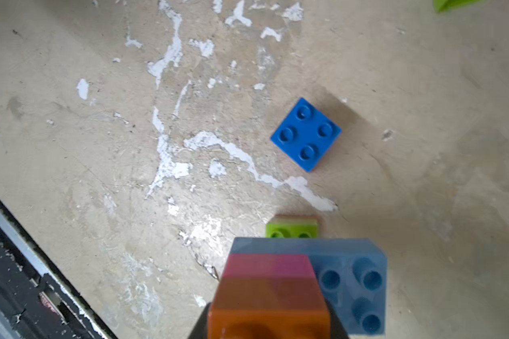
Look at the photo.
Q1. camera image wise should i go up or down to be aiming at the orange lego brick at (269,315)
A1. up

Q2. Give the sideways, vertical and forward/back distances from the fingertips to the dark blue square brick at (306,132). (Unit: meters)
A2. 0.025m right, then 0.030m up, then 0.092m forward

Q3. To get my fingers lined up with the orange lego brick at (269,315), which way and how far do I move sideways? (Unit: meters)
A3. 0.001m right

Q4. distance from camera to the orange lego brick at (269,315)? (Unit: meters)
A4. ~0.069m

